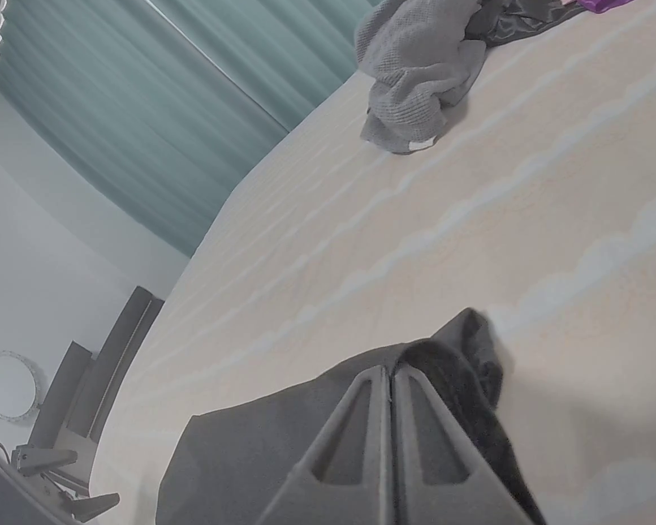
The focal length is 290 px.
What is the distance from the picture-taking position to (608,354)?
0.070m

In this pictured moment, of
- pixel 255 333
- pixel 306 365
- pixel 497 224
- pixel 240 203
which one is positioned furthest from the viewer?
pixel 240 203

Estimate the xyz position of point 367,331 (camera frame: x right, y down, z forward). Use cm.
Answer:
(2.3, 4.1, 17.4)

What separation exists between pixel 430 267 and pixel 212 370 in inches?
11.13

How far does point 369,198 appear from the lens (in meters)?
0.264

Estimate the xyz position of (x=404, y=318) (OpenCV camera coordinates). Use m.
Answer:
(0.041, 0.031, 0.156)

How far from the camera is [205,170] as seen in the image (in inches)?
74.52

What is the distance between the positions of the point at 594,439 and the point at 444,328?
7.2cm

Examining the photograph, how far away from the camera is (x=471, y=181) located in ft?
0.554

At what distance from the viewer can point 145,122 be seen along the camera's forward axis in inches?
65.39

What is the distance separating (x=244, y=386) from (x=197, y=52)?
170.6 cm

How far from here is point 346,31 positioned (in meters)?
1.125

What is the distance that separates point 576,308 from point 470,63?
0.291 metres

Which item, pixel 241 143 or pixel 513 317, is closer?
pixel 513 317

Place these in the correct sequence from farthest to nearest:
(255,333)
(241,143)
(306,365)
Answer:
(241,143) → (255,333) → (306,365)

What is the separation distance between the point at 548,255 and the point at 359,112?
1.590ft

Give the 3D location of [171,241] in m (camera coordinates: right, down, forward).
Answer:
(-1.396, -0.151, 2.519)

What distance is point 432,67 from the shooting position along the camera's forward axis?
220 millimetres

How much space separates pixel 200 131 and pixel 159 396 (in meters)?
1.656

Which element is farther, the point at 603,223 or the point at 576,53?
the point at 576,53

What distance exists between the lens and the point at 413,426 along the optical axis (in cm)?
6.6

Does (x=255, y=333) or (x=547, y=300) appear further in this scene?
(x=255, y=333)

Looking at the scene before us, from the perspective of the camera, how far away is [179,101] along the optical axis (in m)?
1.523
